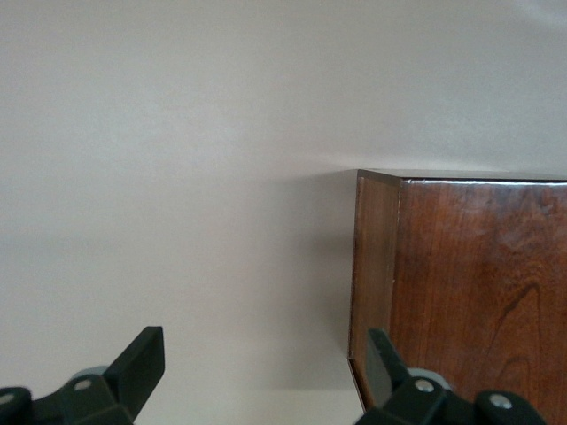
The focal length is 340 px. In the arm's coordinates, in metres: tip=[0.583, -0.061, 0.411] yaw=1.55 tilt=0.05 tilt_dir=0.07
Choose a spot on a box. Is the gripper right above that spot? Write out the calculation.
Box: pixel (469, 283)
Where the gripper would land: (279, 218)
Gap right in the picture ~ 0.214 m
Gap up in the picture ~ -0.047 m
Picture right, in the arm's axes = (cos(yaw), sin(yaw)) = (cos(1.55), sin(1.55)) = (0.021, 1.000)
Picture up, in the arm's axes = (-sin(yaw), cos(yaw)) = (-1.000, 0.021)
Move = gap right * picture right + gap up * picture up = 0.214 * (0.021, 1.000) + (-0.047) * (-1.000, 0.021) = (0.051, 0.213) m
Goal = tip + move = (0.583, -0.061) + (0.051, 0.213) = (0.634, 0.152) m
Distance to move = sqrt(0.051**2 + 0.213**2) = 0.219 m
Lined up (within 0.02 m)? 0.219 >= 0.02, so no
